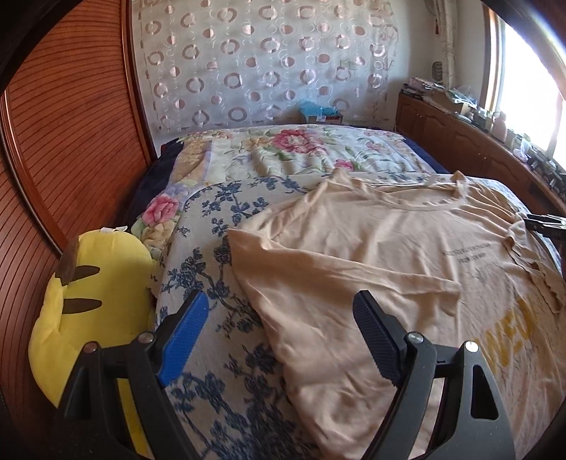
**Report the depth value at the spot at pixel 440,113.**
around 115.8 cm

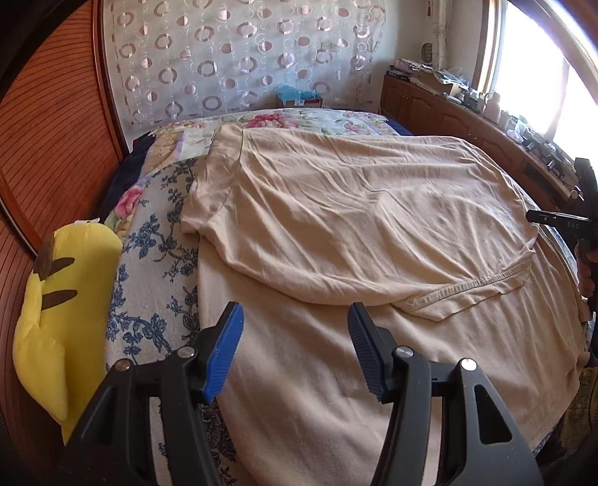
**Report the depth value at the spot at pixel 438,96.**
around 114.9 cm

